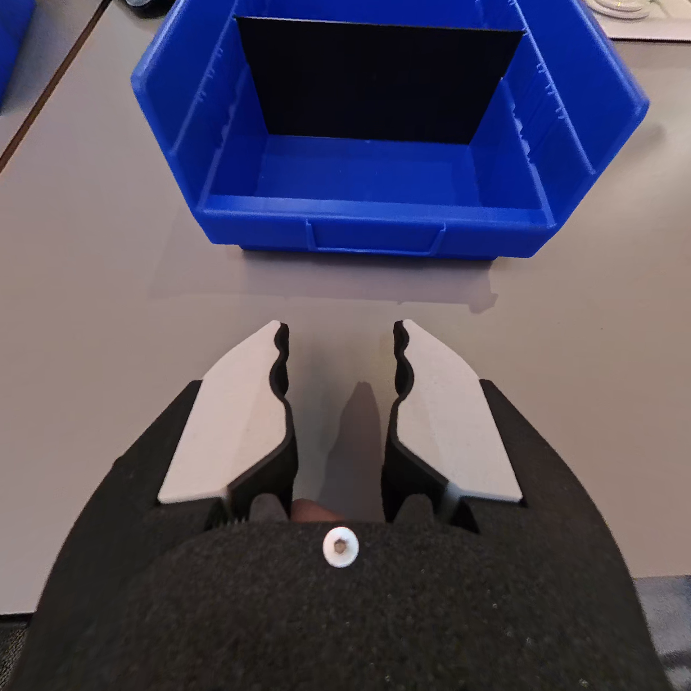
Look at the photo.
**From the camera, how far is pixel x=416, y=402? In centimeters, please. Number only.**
8.3

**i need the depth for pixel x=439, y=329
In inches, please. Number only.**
7.5

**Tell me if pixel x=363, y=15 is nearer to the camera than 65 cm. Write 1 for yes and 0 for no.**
1

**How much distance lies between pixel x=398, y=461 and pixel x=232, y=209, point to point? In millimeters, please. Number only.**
157

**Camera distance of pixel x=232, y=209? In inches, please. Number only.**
6.3

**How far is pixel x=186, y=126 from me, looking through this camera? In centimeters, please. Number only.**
14.7

